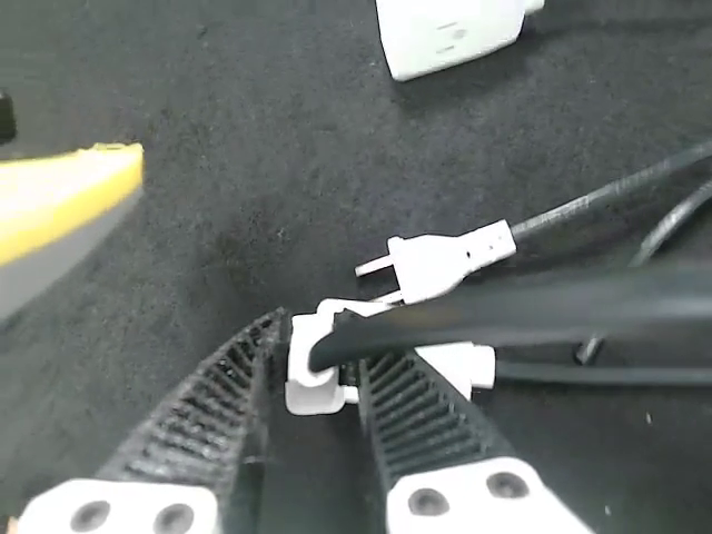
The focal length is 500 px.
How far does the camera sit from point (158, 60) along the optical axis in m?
0.211

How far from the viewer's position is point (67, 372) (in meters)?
0.188

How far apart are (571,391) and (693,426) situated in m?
0.035

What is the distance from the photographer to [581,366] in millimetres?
158

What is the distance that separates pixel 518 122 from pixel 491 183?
0.94 inches

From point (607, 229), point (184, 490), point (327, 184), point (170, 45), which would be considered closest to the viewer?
point (184, 490)

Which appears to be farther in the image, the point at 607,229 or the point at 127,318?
the point at 127,318

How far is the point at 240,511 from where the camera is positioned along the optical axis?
81mm

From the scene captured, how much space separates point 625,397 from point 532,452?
0.107 feet

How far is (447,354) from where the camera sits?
150 mm

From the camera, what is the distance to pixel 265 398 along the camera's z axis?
3.95 inches

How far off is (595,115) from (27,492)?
241 mm

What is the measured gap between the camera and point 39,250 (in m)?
0.089

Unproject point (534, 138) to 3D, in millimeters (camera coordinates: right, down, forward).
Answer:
(64, -42, 176)

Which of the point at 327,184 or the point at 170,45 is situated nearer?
the point at 327,184

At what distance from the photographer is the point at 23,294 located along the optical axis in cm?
8.9

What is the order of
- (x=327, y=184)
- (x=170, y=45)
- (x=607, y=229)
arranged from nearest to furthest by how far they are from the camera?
(x=607, y=229) → (x=327, y=184) → (x=170, y=45)

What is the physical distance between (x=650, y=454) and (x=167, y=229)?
17.8 centimetres

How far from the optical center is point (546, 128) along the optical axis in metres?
0.176

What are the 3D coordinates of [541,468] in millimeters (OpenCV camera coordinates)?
(58, 64, 154)

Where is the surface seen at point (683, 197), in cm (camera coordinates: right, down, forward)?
(10.8, -2.0, 16.3)

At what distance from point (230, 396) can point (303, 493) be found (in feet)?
0.277
